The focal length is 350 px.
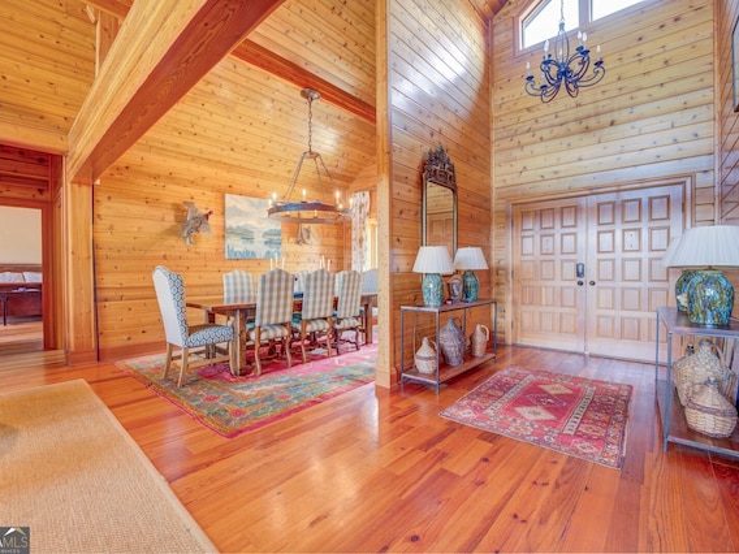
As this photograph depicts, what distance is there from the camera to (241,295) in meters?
4.85

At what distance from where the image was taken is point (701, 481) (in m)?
1.75

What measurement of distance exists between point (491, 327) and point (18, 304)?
9304 mm

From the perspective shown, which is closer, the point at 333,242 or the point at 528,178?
the point at 528,178

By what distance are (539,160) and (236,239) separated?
15.1ft

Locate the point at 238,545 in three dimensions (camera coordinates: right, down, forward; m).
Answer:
(-0.50, 1.03, 1.33)

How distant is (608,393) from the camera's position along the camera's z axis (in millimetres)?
3038

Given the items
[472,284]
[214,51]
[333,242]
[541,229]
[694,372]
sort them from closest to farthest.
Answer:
[214,51]
[694,372]
[472,284]
[541,229]
[333,242]

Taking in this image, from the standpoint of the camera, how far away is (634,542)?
136 centimetres

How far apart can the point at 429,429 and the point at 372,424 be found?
0.39m

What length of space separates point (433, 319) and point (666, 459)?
2142 mm

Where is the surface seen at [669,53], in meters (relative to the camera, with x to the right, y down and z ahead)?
(3.33, -2.48, 3.93)

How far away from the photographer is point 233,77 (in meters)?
4.52

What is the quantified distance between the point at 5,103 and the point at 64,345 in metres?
2.85

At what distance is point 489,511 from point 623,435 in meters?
1.31

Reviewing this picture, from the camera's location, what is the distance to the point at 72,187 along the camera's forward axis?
4.03 metres

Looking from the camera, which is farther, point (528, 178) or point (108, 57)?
point (528, 178)

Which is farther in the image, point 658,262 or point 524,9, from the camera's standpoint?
point 524,9

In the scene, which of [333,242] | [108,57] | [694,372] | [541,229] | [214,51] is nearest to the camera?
[214,51]

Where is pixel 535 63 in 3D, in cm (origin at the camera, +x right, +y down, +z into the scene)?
(225, -290, 478)

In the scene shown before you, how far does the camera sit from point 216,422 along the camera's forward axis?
244 centimetres

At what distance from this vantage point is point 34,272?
7914 millimetres

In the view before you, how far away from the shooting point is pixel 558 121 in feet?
15.1
